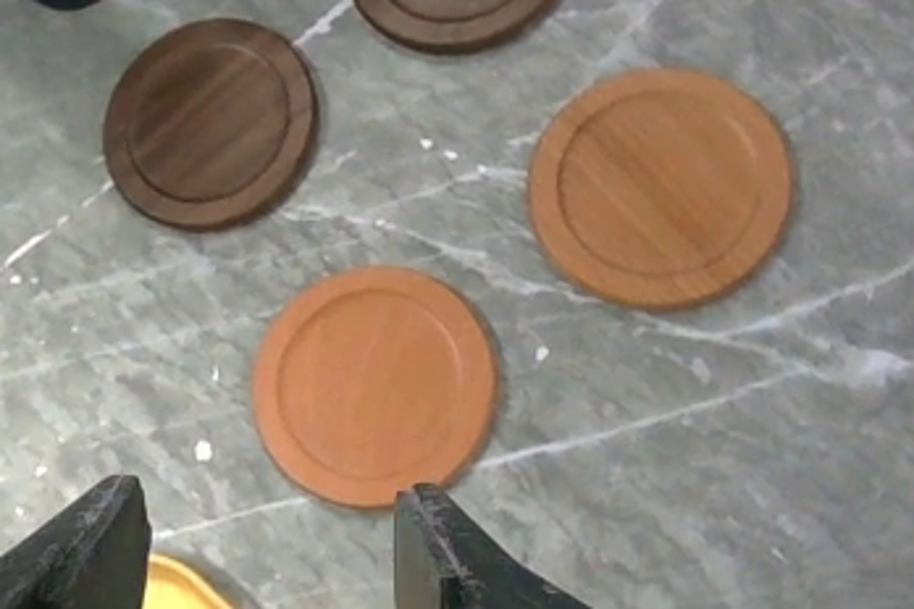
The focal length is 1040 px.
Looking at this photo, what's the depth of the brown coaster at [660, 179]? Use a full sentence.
The brown coaster at [660, 179] lies at roughly 36.7 centimetres from the camera.
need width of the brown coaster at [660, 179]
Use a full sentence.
A gripper closing on the brown coaster at [660, 179] needs an opening of about 8.9 centimetres.
